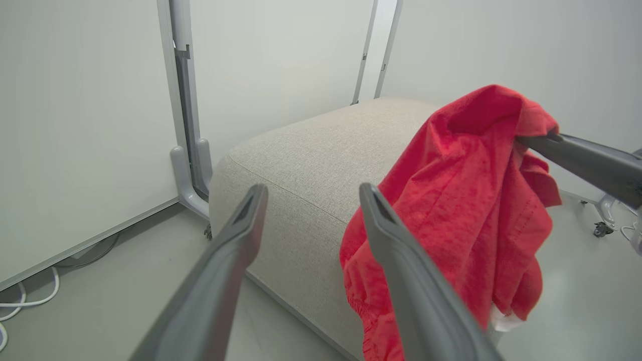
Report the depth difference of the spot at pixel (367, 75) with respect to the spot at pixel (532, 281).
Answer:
I'd say 132.1 cm.
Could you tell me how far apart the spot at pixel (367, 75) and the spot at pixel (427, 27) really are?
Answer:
Roughly 39.6 cm.
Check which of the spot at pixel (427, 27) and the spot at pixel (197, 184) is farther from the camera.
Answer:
The spot at pixel (427, 27) is deeper.
